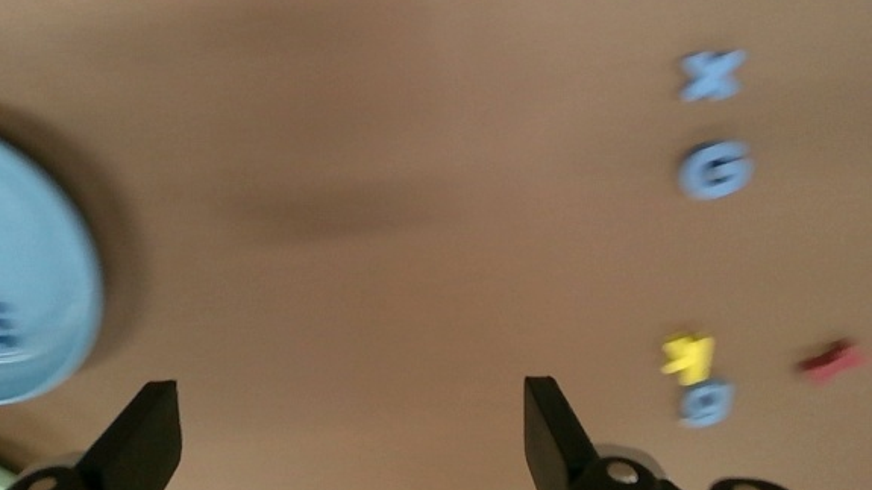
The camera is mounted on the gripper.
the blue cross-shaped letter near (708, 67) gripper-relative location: 0.175 m to the right; 0.099 m up; 0.145 m forward
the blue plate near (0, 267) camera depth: 0.363 m
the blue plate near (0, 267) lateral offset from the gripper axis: 0.230 m to the left
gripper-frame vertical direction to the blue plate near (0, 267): down
